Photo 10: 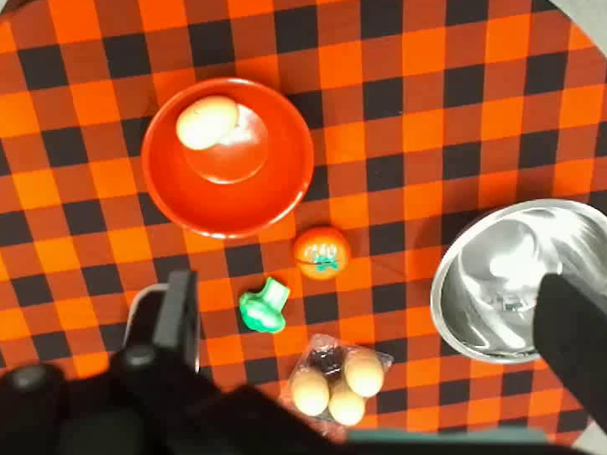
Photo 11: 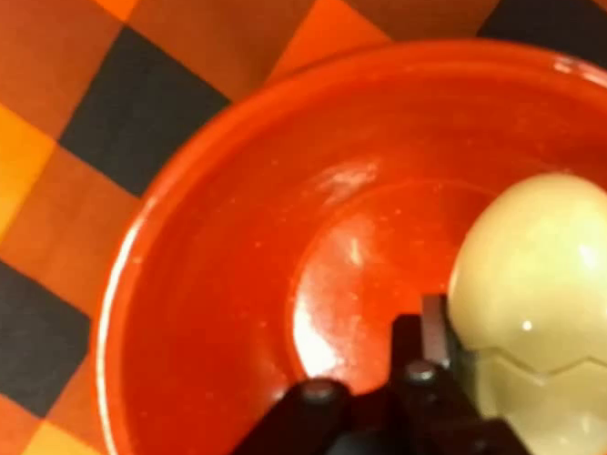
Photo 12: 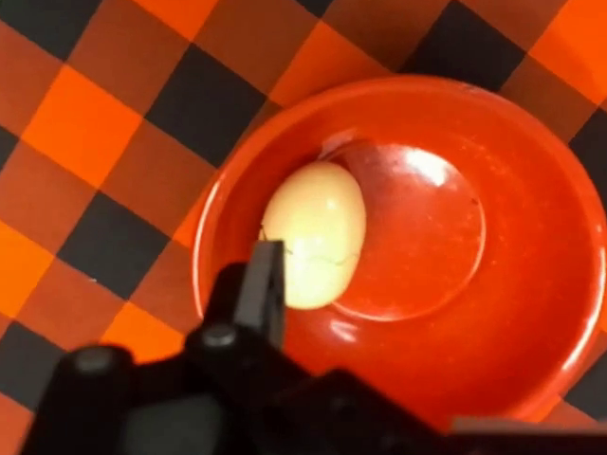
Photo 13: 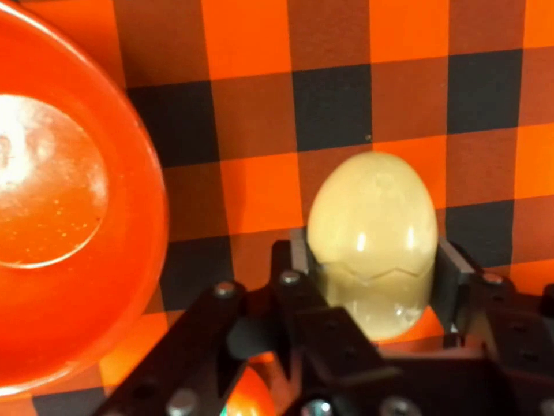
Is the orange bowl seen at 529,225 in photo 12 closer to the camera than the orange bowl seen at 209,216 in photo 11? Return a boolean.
False
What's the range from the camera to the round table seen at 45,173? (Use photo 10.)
625 mm.
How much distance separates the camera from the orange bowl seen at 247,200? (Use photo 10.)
648 mm.
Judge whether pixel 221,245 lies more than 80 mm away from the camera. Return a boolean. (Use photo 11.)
True
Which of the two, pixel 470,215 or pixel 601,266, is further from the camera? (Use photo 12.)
Pixel 470,215.
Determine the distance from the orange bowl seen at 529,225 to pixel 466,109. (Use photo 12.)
70 mm.
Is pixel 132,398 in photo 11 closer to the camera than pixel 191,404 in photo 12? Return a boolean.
False
